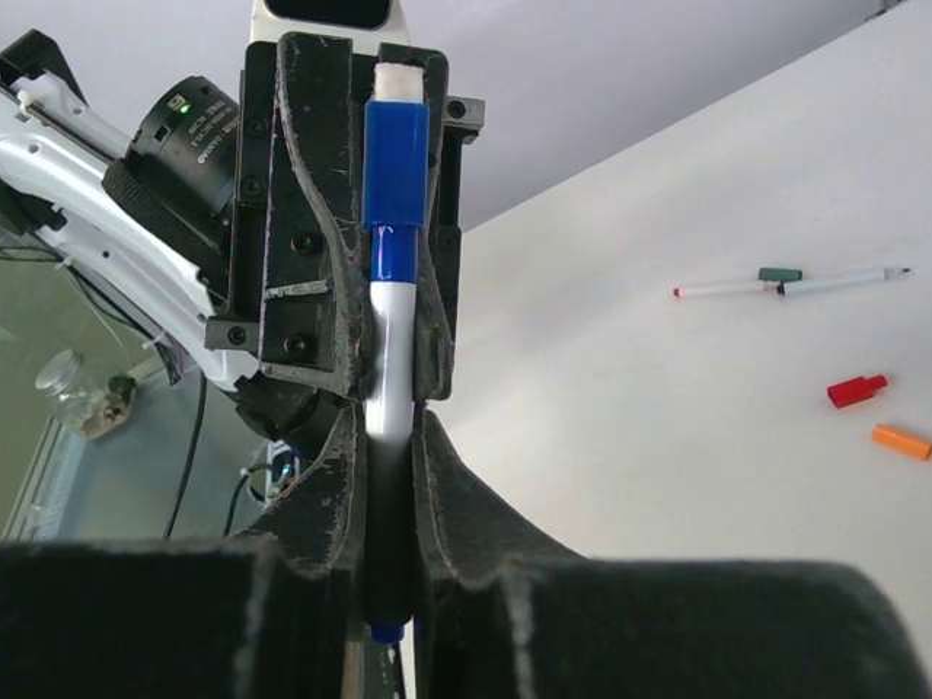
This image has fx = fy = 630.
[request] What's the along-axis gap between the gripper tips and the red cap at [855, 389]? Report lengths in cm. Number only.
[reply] 16.6
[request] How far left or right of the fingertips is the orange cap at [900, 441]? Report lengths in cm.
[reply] 32.0 right
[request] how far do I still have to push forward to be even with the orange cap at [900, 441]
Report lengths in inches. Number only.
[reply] 4.7
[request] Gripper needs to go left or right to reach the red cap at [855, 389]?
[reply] right
